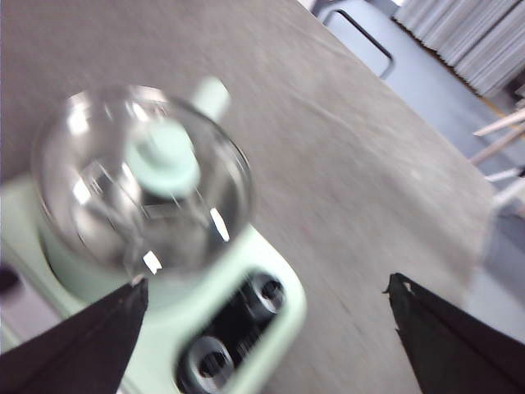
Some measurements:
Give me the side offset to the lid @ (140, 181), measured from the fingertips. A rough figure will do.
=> left 9 centimeters
